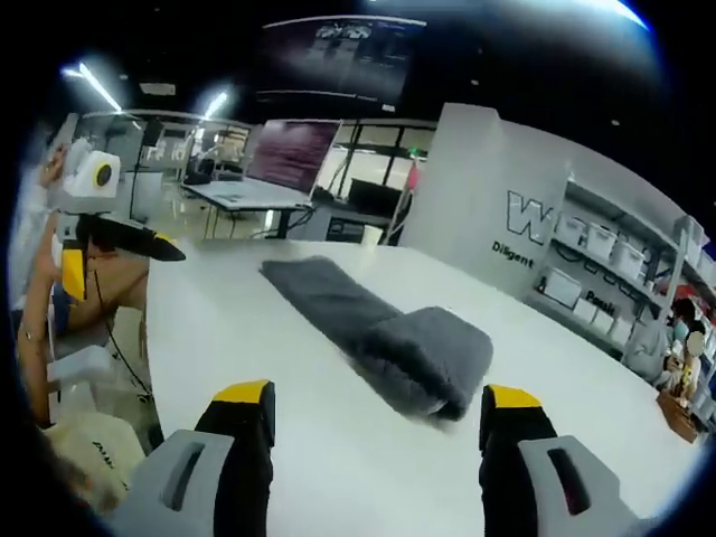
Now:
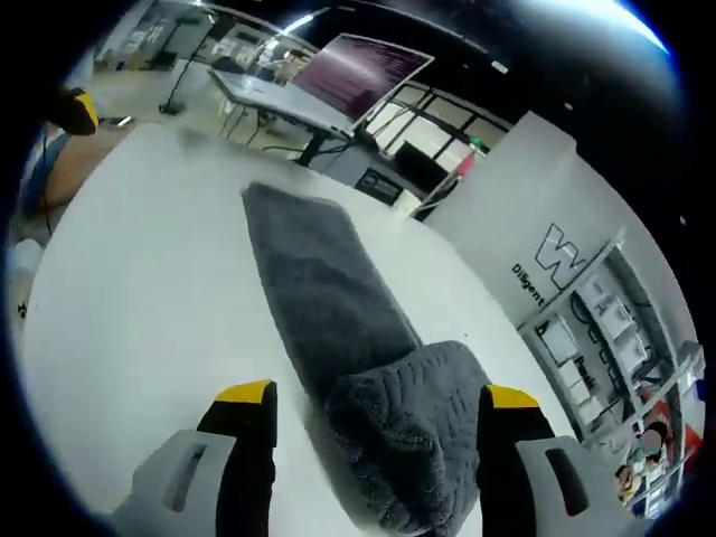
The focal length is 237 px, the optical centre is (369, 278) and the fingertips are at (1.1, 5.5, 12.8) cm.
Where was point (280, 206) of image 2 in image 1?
[288, 270]
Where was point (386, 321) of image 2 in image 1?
[382, 312]
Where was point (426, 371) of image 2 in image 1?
[410, 321]
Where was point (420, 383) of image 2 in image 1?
[406, 326]
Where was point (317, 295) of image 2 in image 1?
[335, 309]
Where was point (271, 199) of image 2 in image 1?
[280, 268]
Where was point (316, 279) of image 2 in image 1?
[330, 302]
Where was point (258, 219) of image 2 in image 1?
[279, 282]
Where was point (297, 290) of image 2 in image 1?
[322, 310]
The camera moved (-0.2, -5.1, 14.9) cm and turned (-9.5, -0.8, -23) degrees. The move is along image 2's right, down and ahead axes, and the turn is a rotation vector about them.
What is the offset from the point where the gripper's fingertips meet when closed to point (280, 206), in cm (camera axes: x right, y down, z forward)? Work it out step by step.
Same point in image 1: (288, 270)
Lens distortion: too large to triangulate
Estimated depth: about 28.1 cm
Right of the camera: about -11.6 cm
Down from the camera: about -9.4 cm
From the fingertips = (right, down, depth) - fingertips = (-11.6, -9.4, 28.1) - (1.1, 5.5, 12.8) = (-12.7, -14.9, 15.3) cm
Would the fingertips close on that exact spot? no
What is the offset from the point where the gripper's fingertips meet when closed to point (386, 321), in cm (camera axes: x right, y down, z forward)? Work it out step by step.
Same point in image 1: (382, 312)
Lens distortion: small
With the camera's turn undone = (382, 312) rotated by (9.5, 0.8, 23) degrees = (379, 277)
Shift in y = 277 - 321 = -44 px
Pixels from centre = 277 - 278 = -1 px
Depth = (focal length * move down - pixels from centre * move ahead) / shift = (237 * (-5.1) - (-1) * 14.9) / (-44) = (-1208.7 - (-14.9)) / (-44) = -1193.8 / (-44) = 27.1 cm
Right of the camera = (x - centre x) * depth / focal length = (386 - 369) * 27.1 / 237 = 1.9 cm
Down from the camera = (y - centre y) * depth / focal length = (321 - 278) * 27.1 / 237 = 4.9 cm
From the fingertips = (right, down, depth) - fingertips = (1.9, 4.9, 27.1) - (1.1, 5.5, 12.8) = (0.8, -0.6, 14.3) cm
Would the fingertips close on that exact spot? no
